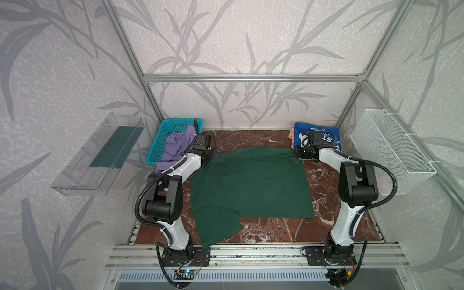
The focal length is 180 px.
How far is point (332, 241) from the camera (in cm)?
66.1
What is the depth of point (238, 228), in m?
0.823
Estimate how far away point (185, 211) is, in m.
0.883
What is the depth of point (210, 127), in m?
1.273
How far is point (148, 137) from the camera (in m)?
1.066
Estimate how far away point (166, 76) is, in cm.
96.7
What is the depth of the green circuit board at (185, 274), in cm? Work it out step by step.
Endpoints: (174, 274), (196, 274)
True span ~ 8.8 cm
Apparent span = 196 - 174 = 22 px
Depth = focal length * true span / apparent span = 180 * 8.8 / 22 = 72.0 cm
